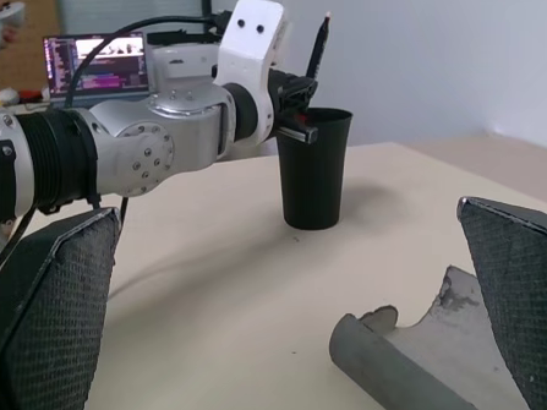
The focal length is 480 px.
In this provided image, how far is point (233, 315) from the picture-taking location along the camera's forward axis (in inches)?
14.08

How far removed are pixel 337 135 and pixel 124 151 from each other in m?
0.228

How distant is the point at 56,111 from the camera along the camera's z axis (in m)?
0.291

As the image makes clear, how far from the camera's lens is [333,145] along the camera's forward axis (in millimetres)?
466

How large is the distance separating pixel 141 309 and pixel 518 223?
32.5 centimetres

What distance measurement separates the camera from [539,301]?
7.8cm

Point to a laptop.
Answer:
(88, 61)

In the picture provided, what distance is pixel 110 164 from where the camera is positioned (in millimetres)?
297

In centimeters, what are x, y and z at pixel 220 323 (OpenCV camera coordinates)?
(-3.8, 8.5, 34.8)

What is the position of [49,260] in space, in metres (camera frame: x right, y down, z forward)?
(-0.032, 0.008, 0.068)

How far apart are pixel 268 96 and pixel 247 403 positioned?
9.13 inches

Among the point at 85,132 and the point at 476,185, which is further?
the point at 476,185

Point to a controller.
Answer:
(4, 21)

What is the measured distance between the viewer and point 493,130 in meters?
0.815

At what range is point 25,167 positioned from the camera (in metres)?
0.260

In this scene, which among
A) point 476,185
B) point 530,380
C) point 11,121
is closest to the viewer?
point 530,380

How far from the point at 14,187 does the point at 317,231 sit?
0.301 m

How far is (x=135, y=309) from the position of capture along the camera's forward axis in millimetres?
366

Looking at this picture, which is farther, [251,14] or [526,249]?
[251,14]
